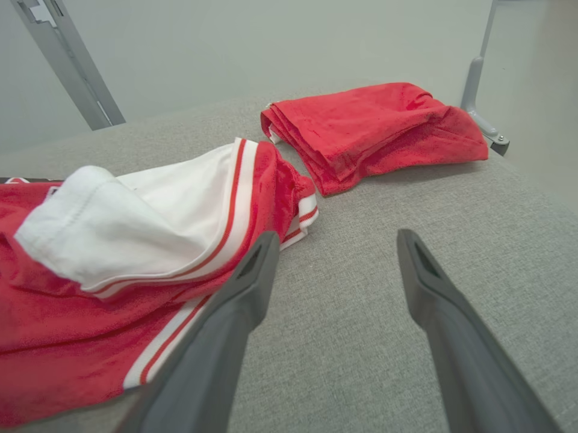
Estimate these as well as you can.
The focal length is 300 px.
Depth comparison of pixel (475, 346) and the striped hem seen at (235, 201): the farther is the striped hem seen at (235, 201).
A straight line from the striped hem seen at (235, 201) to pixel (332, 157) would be nine centimetres long.
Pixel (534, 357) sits fifteen centimetres from the camera.
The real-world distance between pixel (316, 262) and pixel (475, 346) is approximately fourteen centimetres.
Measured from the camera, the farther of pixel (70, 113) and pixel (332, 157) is pixel (70, 113).
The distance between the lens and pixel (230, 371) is seven centimetres.
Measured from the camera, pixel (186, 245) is sixteen centimetres away.
